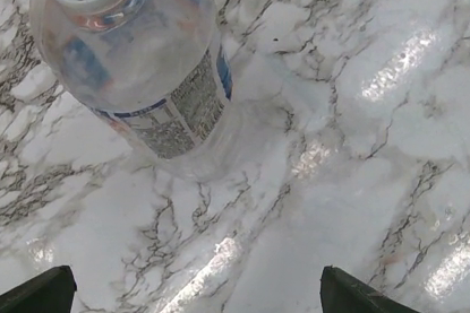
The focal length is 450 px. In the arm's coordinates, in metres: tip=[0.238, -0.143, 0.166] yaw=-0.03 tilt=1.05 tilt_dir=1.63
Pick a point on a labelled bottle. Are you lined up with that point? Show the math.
Labelled bottle: pixel (124, 15)
Spot straight below the gripper: (238, 287)
Offset right in the picture ≈ -0.018 m
Offset up in the picture ≈ 0.082 m
Picture right, in the arm's axes = (cos(yaw), sin(yaw)) = (cos(-0.03), sin(-0.03)) = (1.000, -0.030)
Picture up, in the arm's axes = (-sin(yaw), cos(yaw)) = (0.030, 1.000)
Move = offset right · picture right + offset up · picture up = -0.018 · (1.000, -0.030) + 0.082 · (0.030, 1.000) = (-0.016, 0.083) m
Target = tip + move = (0.238, -0.143) + (-0.016, 0.083) = (0.222, -0.060) m
Length of the move = √((-0.016)² + 0.083²) = 0.085 m
Lined up (within 0.02 m)? 0.085 ≥ 0.02, so no
